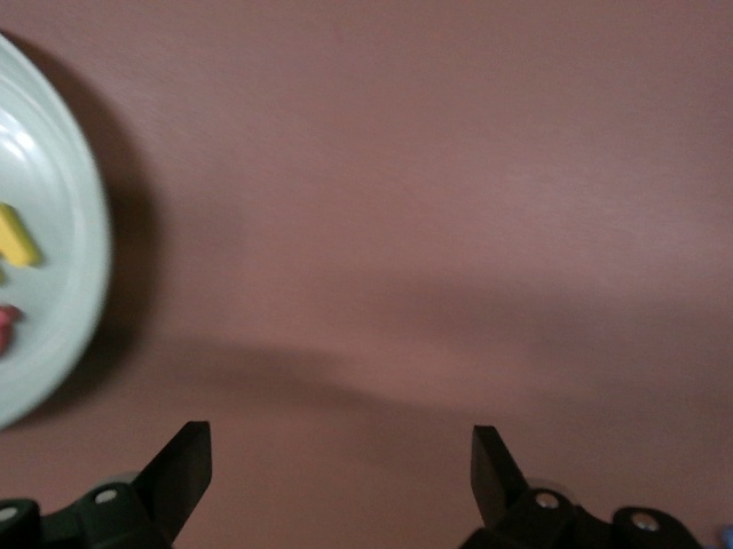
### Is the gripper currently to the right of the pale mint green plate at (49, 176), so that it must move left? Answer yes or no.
yes

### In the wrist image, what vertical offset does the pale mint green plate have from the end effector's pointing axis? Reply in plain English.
Target offset 10.6 centimetres up.

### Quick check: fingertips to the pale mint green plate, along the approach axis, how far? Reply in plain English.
About 4.8 centimetres along the axis.

